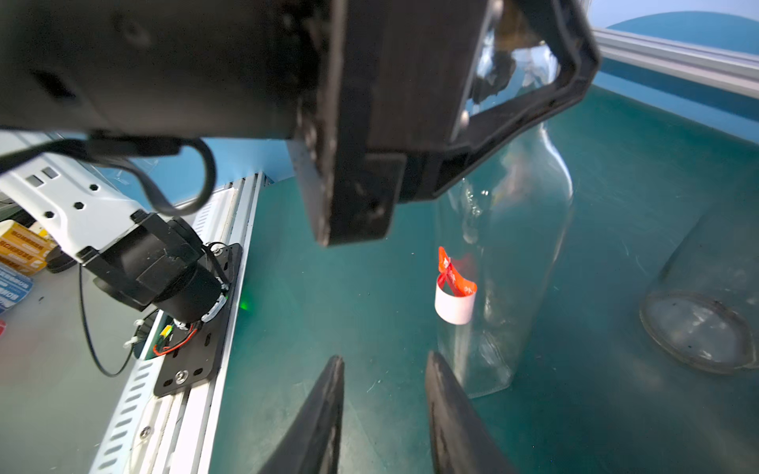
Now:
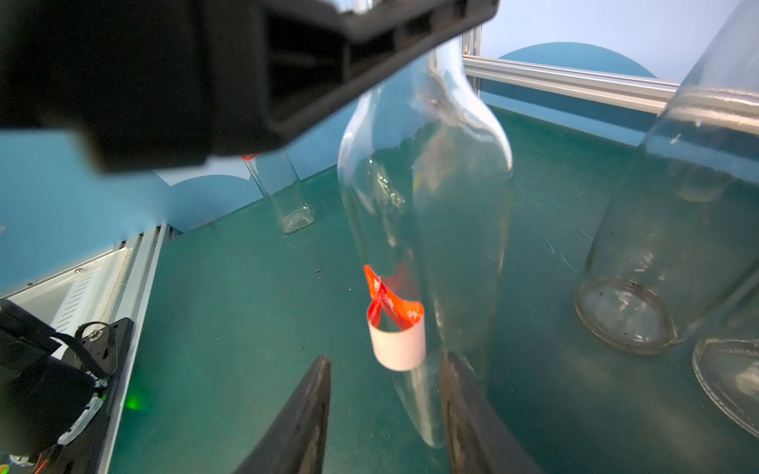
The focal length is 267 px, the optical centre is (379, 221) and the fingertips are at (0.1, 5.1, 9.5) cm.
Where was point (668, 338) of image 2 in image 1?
[743, 361]
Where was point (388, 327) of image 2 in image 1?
[448, 292]
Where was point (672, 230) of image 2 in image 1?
out of view
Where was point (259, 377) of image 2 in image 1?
[335, 308]
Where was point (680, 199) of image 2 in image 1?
out of view
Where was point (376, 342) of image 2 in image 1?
[438, 298]
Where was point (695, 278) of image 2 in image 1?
out of view
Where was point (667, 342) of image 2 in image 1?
[740, 365]
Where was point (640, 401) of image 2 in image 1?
[690, 411]
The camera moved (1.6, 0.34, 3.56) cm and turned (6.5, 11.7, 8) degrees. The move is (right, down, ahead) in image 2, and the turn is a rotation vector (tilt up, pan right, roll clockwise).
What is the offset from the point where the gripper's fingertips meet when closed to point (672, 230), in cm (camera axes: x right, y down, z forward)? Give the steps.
Same point in image 1: out of view, so can't triangulate
Depth ≈ 17.1 cm
Right of the camera = (x - centre x) · depth / focal length = (672 - 379) · 17.1 / 267 = 18.8 cm
Down from the camera = (y - centre y) · depth / focal length = (230 - 221) · 17.1 / 267 = 0.6 cm
Offset = (right, down, depth) - fingertips = (18.8, 0.6, 17.1) - (0.1, 5.1, 9.5) = (18.7, -4.5, 7.6) cm
Between the fingers? no
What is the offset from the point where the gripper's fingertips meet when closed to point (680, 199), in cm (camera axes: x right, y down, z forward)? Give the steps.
Same point in image 1: out of view, so can't triangulate
Depth ≈ 16.2 cm
Right of the camera ≈ 18.4 cm
Down from the camera ≈ -1.2 cm
Offset = (right, down, depth) - fingertips = (18.4, -1.2, 16.2) - (0.1, 5.1, 9.5) = (18.3, -6.3, 6.7) cm
Between the fingers? no
